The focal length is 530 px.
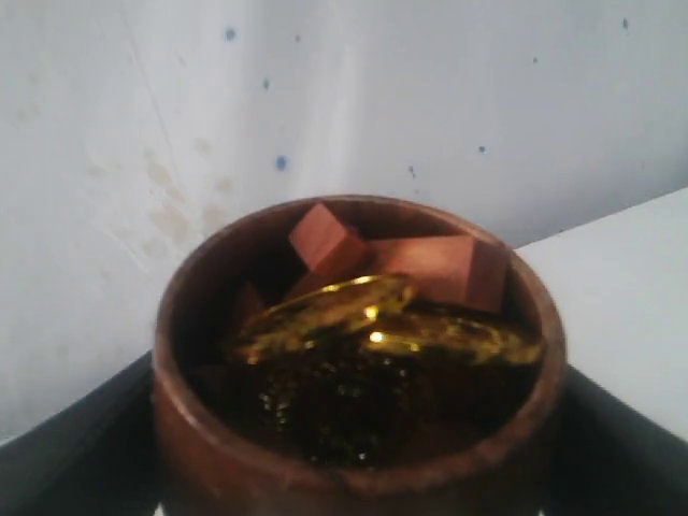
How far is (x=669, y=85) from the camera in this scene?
51.5 cm

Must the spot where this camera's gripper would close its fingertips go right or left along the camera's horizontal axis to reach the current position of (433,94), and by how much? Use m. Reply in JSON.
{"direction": "right", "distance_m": 0.077}

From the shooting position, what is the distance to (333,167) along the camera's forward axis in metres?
0.460

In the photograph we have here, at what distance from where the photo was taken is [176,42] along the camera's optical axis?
1.288ft

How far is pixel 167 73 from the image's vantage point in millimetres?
399

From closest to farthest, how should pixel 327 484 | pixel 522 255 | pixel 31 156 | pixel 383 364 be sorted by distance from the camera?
pixel 327 484
pixel 383 364
pixel 31 156
pixel 522 255

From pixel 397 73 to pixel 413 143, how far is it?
62 millimetres

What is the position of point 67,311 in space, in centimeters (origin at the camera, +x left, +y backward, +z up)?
(23.1, -44.8, -6.4)

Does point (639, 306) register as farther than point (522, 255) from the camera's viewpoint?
No

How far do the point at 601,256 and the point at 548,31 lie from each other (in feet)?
0.665

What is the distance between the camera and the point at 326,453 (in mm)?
75

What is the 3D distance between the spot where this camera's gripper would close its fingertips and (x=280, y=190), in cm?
34.7

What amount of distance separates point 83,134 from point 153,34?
9.1cm

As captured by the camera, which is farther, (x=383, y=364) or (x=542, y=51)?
(x=542, y=51)

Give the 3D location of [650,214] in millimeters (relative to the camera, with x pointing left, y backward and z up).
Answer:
(-303, -525, 20)

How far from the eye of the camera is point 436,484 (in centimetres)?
6.2

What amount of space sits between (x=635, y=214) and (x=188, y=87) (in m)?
0.438

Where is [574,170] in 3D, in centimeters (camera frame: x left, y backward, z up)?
(-22.8, -52.4, 6.3)

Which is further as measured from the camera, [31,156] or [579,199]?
[579,199]

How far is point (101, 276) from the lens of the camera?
44.4 centimetres

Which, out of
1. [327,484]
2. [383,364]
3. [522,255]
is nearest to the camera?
[327,484]

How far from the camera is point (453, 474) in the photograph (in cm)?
6.3

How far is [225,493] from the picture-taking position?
65 mm

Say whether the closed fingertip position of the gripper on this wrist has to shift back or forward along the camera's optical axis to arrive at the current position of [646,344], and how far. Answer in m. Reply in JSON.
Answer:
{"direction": "forward", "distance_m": 0.240}

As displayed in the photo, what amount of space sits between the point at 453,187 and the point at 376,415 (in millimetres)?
431

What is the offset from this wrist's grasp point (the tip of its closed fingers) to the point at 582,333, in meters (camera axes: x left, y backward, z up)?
(-0.171, -0.265, -0.040)

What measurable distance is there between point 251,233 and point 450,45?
38.3cm
